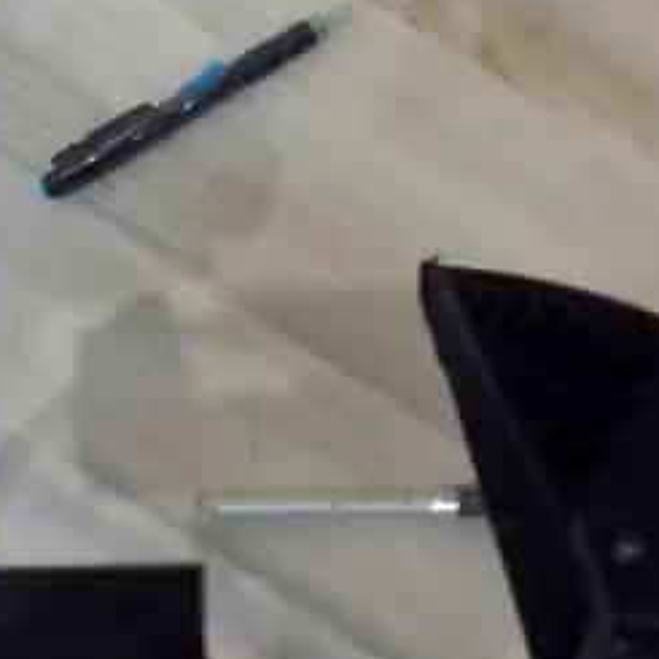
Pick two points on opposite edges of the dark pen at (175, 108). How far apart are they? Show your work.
Actual span ≈ 14.5 cm
Edges: (43, 184), (346, 11)
Span in the image = sqrt((346 - 43)^2 + (184 - 11)^2) = 349 px
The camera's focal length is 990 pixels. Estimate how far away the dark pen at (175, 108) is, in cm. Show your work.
Depth = focal length * actual span / span in the image = 990 * 14.5 / 349 = 41.1 cm
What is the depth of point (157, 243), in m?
0.407
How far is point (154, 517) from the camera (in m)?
0.398
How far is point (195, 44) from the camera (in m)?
0.412
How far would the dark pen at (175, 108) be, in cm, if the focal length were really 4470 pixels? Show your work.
Depth = focal length * actual span / span in the image = 4470 * 14.5 / 349 = 185.7 cm
